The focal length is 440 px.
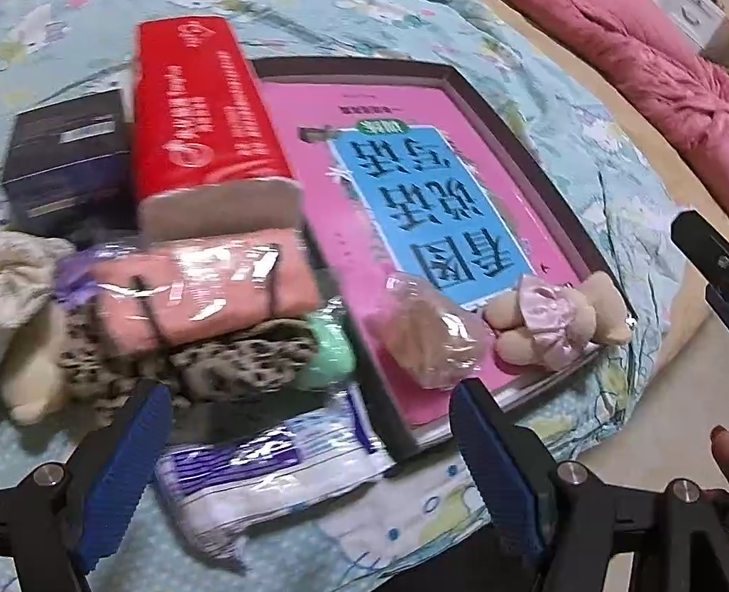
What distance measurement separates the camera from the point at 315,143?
1.031 feet

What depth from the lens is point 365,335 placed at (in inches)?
9.79

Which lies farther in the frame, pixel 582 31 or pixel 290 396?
pixel 582 31

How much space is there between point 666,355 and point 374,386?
34.8 centimetres

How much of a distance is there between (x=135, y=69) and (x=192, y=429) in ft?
0.666

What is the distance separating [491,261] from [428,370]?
0.136m

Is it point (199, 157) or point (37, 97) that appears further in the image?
point (37, 97)

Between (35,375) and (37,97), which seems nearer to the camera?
(35,375)

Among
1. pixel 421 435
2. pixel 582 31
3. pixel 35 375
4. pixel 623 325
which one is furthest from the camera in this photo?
pixel 582 31

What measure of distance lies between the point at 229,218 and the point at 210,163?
0.026 metres

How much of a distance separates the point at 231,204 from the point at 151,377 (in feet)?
0.266

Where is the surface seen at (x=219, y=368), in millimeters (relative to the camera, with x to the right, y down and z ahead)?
(-53, 28, 154)

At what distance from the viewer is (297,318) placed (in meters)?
0.192

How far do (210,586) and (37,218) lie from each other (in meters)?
0.214

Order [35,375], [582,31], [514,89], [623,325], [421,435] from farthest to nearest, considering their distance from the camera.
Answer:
1. [582,31]
2. [514,89]
3. [623,325]
4. [421,435]
5. [35,375]

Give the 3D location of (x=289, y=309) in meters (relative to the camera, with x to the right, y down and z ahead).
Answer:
(-0.032, 0.006, 0.188)

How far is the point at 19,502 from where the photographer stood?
0.184ft

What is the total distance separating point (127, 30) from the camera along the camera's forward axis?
344mm

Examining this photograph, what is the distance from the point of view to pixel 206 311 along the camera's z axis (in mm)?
164

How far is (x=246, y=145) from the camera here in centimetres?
18.5

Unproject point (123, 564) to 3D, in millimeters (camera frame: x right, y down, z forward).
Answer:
(-107, 128, 151)

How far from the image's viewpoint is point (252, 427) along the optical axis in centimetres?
18.5

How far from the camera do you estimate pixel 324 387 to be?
0.653ft
